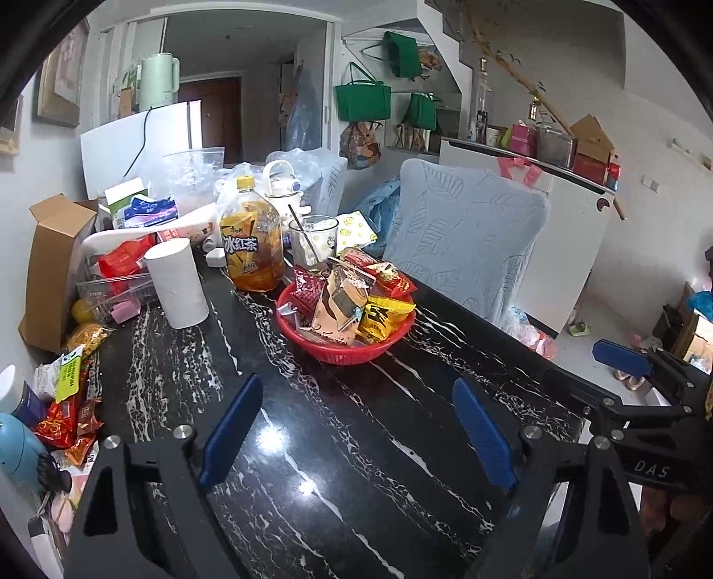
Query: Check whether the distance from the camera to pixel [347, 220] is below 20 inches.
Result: no
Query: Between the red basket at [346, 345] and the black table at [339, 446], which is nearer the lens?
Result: It looks like the black table is nearer.
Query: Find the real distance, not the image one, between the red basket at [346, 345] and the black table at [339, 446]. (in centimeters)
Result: Just about 11.0 centimeters.
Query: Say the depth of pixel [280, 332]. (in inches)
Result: Roughly 15.2 inches from the viewpoint.
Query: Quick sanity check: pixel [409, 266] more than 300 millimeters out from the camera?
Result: yes
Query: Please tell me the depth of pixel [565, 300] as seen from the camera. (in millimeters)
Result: It's roughly 1318 millimeters from the lens.
